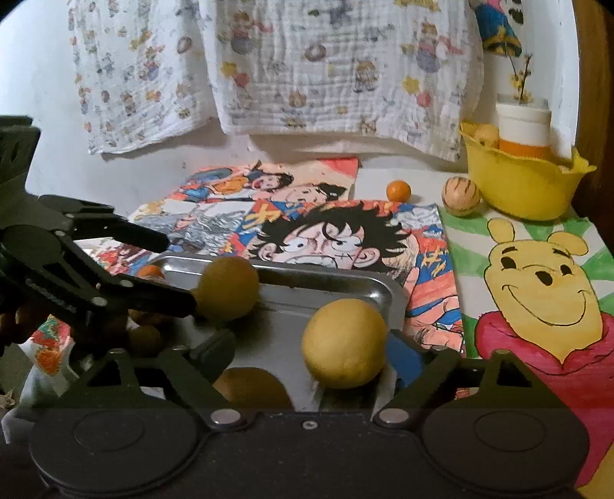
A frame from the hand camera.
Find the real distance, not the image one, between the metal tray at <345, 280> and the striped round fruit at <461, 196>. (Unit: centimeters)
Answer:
19.5
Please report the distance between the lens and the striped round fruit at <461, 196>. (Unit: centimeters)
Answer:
31.8
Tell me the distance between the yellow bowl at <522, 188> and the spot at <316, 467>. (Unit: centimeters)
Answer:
37.3
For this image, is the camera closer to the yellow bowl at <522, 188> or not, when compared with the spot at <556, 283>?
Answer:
no
